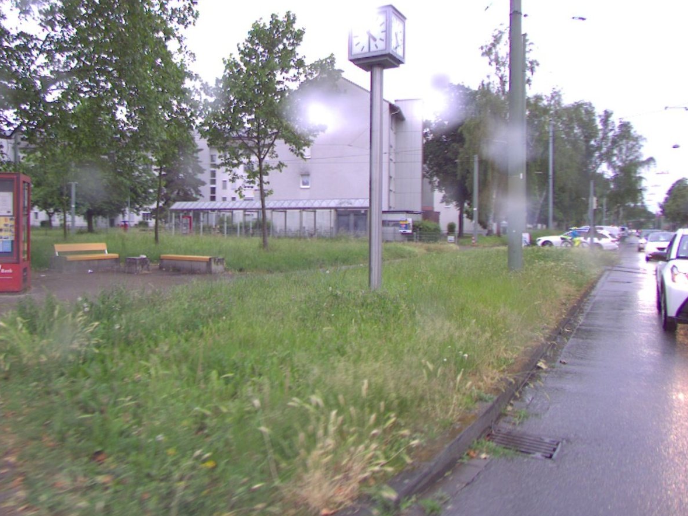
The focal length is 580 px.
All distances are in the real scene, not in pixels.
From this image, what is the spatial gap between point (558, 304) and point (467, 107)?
47.9 meters

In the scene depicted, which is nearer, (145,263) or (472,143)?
(145,263)

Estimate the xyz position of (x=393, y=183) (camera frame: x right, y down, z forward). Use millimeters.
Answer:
(4350, -6555, 53946)

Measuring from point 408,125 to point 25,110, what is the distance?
44305 mm

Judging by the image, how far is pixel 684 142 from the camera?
169ft

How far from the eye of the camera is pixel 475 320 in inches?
282

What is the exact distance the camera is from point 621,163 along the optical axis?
75080 millimetres

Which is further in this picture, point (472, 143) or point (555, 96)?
point (555, 96)

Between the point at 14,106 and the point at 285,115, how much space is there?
12471 millimetres

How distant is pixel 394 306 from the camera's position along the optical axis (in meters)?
7.18

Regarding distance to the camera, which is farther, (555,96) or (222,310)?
(555,96)

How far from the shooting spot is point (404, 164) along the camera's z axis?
56.2 metres

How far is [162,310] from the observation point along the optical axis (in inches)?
271

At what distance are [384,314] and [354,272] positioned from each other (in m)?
3.47

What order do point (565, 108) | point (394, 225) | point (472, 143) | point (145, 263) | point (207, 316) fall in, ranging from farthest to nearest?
point (565, 108)
point (472, 143)
point (394, 225)
point (145, 263)
point (207, 316)

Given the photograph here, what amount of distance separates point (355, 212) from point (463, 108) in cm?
2118

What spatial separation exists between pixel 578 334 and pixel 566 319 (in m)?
0.59

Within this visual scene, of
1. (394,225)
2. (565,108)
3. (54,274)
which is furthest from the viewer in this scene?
(565,108)

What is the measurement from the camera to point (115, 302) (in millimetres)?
7475

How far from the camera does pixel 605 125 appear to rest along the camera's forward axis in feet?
239

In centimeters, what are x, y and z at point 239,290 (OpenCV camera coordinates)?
(-159, 48, 866)

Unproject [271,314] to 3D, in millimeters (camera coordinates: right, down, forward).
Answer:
(-908, 683, 7189)

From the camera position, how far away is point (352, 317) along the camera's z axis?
7.33 m
